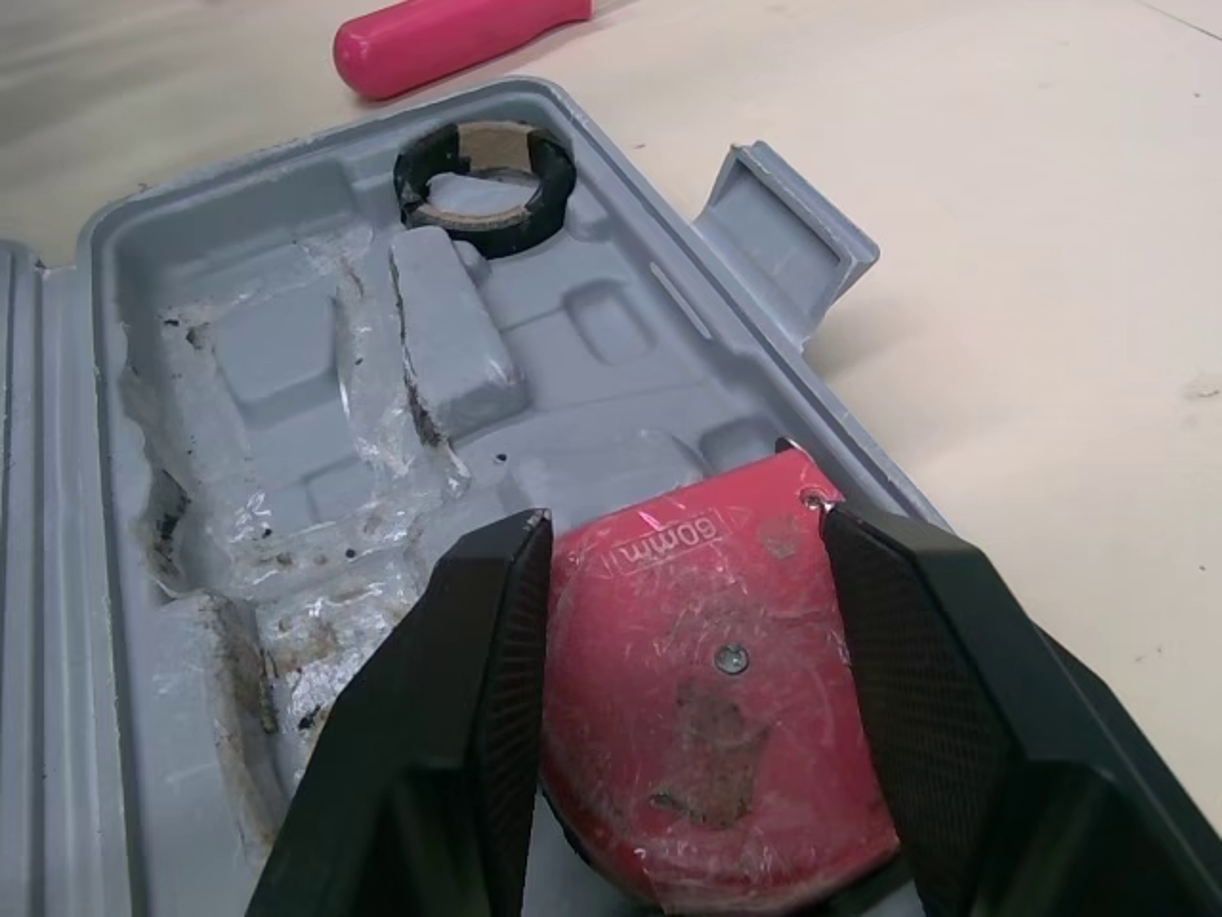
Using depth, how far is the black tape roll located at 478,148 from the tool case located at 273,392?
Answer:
approximately 8.6cm
